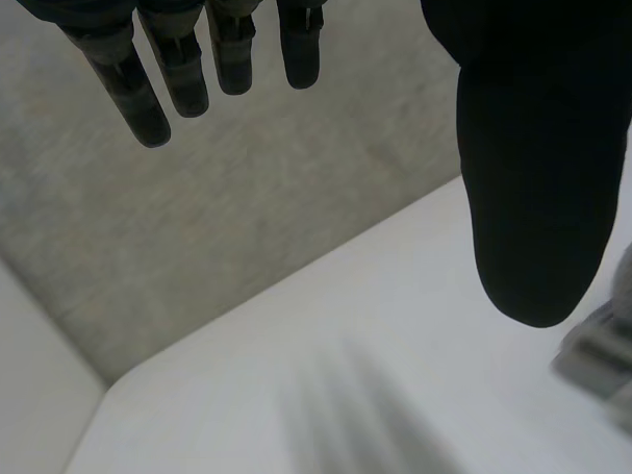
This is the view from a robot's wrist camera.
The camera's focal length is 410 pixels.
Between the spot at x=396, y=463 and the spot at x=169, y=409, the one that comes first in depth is the spot at x=396, y=463.
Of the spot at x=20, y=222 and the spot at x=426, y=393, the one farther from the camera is the spot at x=20, y=222.
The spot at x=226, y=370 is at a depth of 21 inches.
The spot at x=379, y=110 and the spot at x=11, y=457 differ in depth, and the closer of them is the spot at x=11, y=457.
